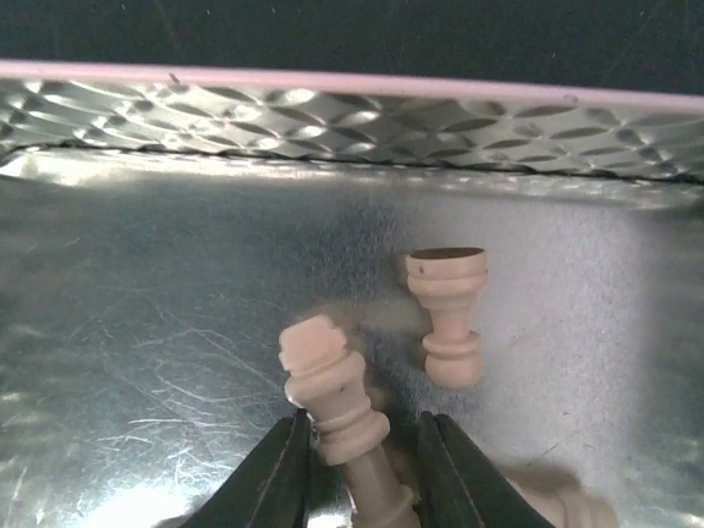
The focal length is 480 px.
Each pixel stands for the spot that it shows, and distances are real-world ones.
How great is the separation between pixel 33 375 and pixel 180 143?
6.2 centimetres

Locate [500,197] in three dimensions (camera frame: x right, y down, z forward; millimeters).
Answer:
(32, -14, 103)

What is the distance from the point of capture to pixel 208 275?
0.342ft

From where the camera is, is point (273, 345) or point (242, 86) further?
point (273, 345)

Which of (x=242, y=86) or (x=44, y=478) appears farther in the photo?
(x=44, y=478)

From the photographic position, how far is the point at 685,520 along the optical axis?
0.103 meters

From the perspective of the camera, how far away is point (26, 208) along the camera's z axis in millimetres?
104

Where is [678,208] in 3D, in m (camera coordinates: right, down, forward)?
(0.070, -0.012, 0.102)

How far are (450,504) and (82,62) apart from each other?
11.6 cm

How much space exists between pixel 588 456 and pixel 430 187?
0.224 ft

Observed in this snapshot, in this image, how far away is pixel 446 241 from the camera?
103mm

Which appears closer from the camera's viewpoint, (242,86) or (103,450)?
(242,86)

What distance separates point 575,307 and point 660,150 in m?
0.037

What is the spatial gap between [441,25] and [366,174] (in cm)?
3.8

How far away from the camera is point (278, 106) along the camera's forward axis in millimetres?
69

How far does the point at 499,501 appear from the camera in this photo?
59 millimetres

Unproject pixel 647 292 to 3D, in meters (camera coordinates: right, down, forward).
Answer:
(0.064, 0.006, 0.103)

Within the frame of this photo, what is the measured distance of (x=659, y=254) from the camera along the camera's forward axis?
10.3 centimetres

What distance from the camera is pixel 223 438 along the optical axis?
0.341 ft

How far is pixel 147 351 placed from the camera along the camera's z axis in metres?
0.104

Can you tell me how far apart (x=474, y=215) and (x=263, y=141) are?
1.84 inches
